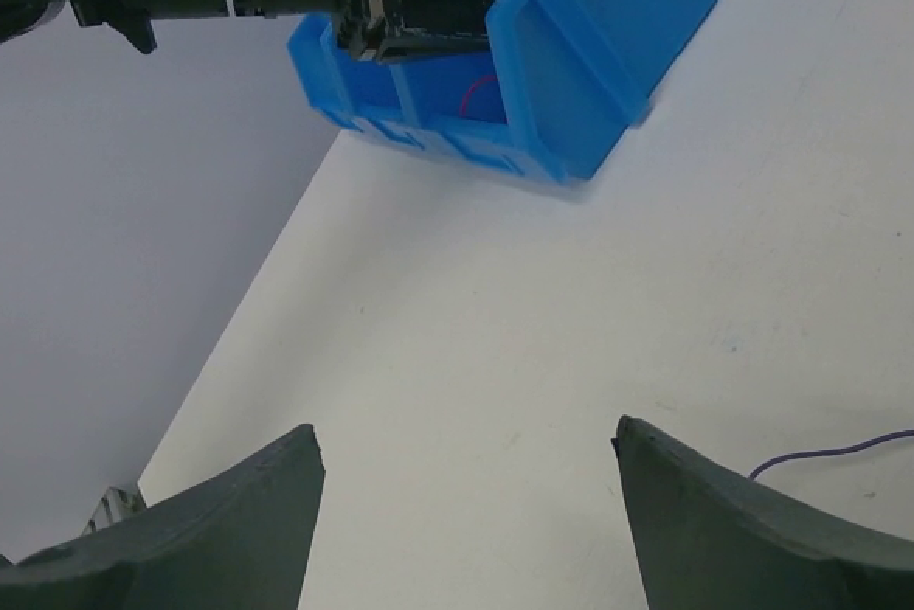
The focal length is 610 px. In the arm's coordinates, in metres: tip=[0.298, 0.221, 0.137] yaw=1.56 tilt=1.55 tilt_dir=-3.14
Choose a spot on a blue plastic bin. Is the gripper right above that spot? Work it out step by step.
Blue plastic bin: at (570, 73)
Going straight down, the gripper lands at: (701, 566)
Error right in the image ~ 0.020 m (measured parallel to the ground, though from here the point appears left of the landing spot)
Error up in the image ~ 0.235 m
Image right, in the arm's axes = (cos(yaw), sin(yaw)) = (cos(1.56), sin(1.56)) = (0.011, 1.000)
Image up, in the arm's axes = (-sin(yaw), cos(yaw)) = (-1.000, 0.011)
Move = error right * image right + error up * image up = 0.020 * (0.011, 1.000) + 0.235 * (-1.000, 0.011) = (-0.235, 0.023) m
New position = tip + move = (0.298, 0.221) + (-0.235, 0.023) = (0.063, 0.244) m
Length of the move = sqrt((-0.235)**2 + 0.023**2) = 0.236 m
Lined up (within 0.02 m)? 0.236 >= 0.02, so no
